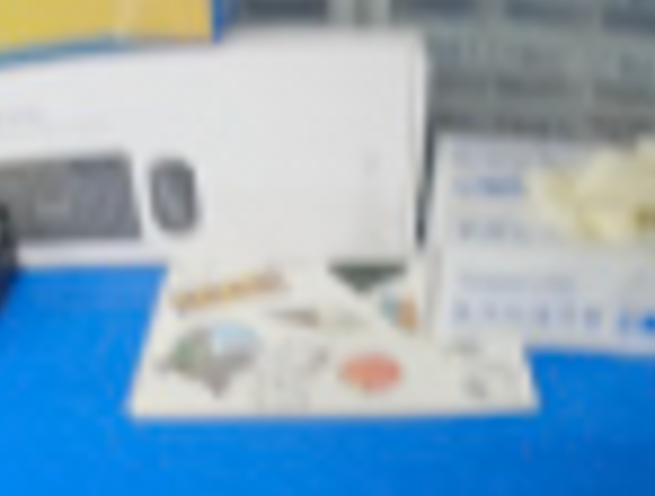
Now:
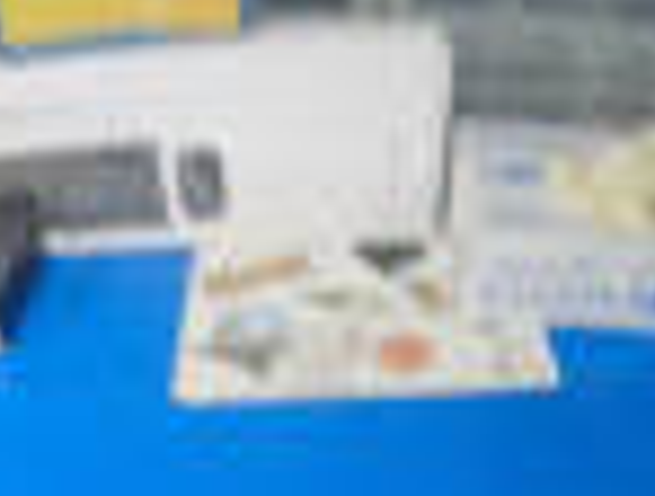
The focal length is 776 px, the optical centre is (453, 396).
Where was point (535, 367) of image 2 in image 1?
[511, 390]
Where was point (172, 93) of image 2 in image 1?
[145, 102]
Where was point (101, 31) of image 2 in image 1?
[74, 37]
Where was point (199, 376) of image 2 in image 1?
[156, 391]
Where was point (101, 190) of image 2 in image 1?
[75, 202]
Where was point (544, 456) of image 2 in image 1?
[517, 483]
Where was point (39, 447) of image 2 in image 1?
out of view
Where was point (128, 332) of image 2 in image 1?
[93, 346]
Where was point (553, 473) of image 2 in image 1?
out of view
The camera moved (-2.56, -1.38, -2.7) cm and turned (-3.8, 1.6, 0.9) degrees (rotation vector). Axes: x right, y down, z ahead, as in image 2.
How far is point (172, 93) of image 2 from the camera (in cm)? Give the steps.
In image 1: (145, 102)
Lens distortion: too large to triangulate
Depth ≈ 39.4 cm
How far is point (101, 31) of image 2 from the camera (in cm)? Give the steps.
In image 1: (74, 37)
Lens distortion: too large to triangulate
Depth ≈ 35.8 cm
